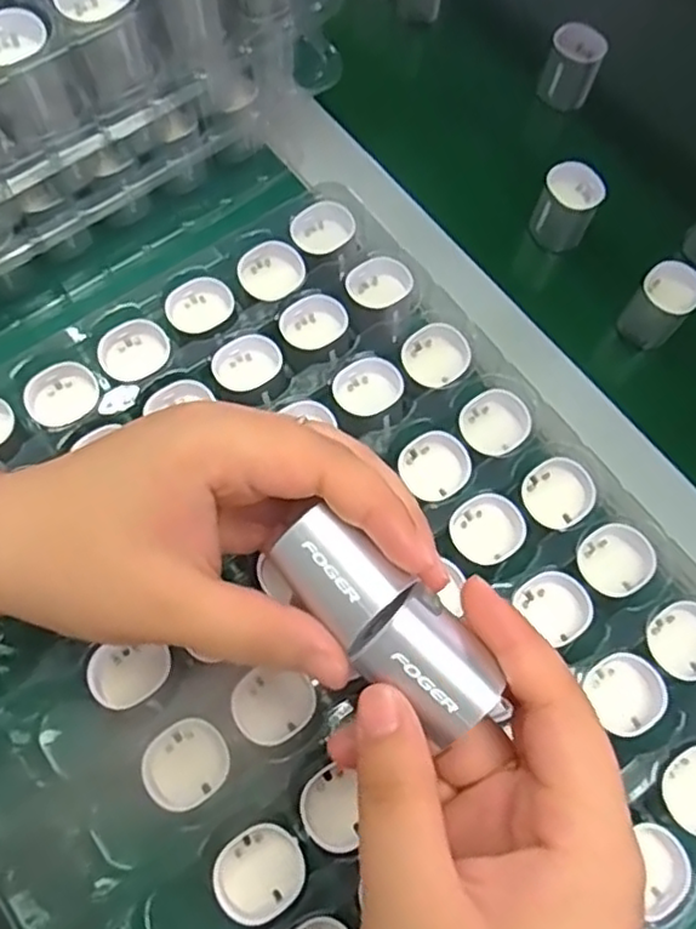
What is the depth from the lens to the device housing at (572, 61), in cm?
43.2
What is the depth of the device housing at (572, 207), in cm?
39.0
